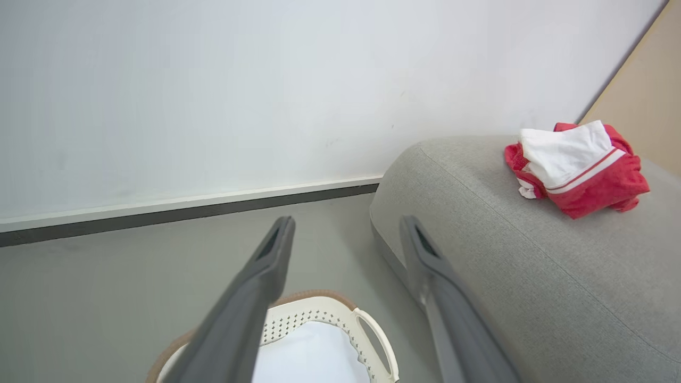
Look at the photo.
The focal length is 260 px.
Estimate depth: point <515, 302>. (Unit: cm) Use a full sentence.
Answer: The camera's distance to point <515, 302> comes out to 37.2 centimeters.
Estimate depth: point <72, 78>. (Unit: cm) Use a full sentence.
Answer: The camera's distance to point <72, 78> comes out to 39.7 centimeters.
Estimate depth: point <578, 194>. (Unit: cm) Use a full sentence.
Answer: The camera's distance to point <578, 194> comes out to 36.4 centimeters.
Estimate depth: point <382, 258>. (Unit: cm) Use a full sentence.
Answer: The camera's distance to point <382, 258> comes out to 71.8 centimeters.
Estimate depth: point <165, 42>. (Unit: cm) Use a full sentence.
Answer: The camera's distance to point <165, 42> comes out to 42.6 centimeters.
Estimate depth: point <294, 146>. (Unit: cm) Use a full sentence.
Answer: The camera's distance to point <294, 146> comes out to 67.6 centimeters.
